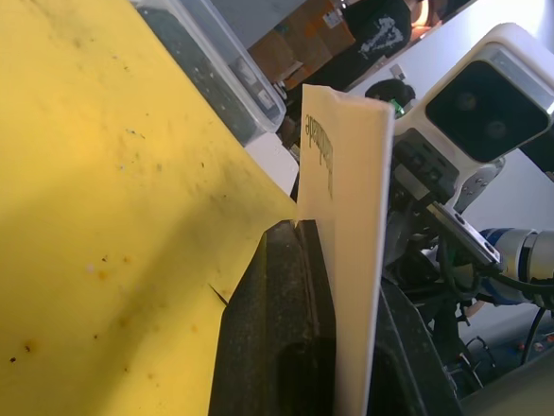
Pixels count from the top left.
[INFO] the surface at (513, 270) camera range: 320mm
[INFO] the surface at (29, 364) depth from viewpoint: 105mm
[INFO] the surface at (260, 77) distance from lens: 434mm
